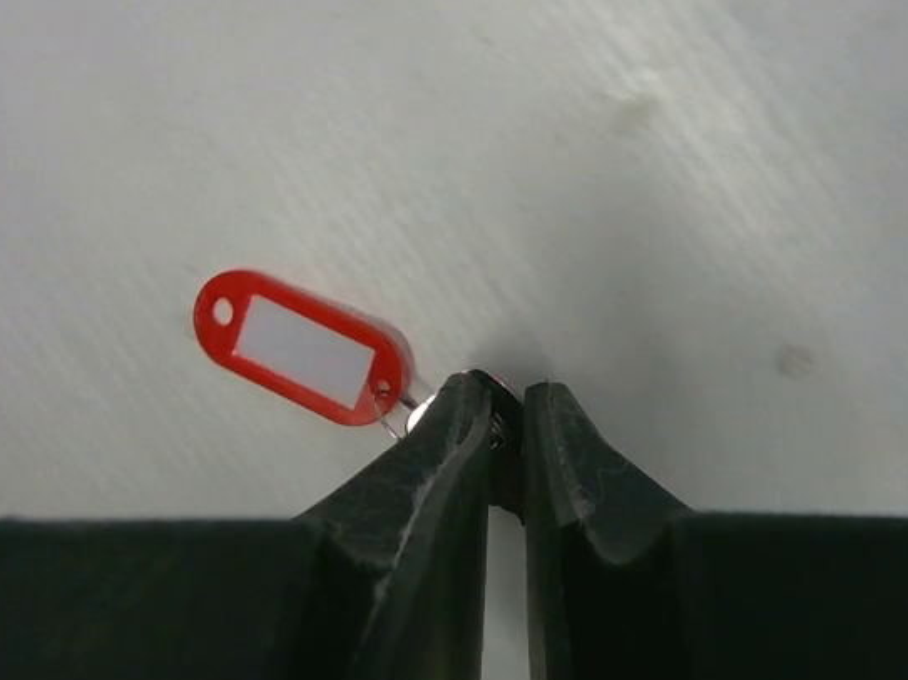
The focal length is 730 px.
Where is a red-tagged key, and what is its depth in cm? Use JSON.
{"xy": [300, 345], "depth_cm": 14.8}
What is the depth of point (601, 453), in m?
0.099
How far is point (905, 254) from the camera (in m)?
0.131
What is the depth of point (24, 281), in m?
0.154
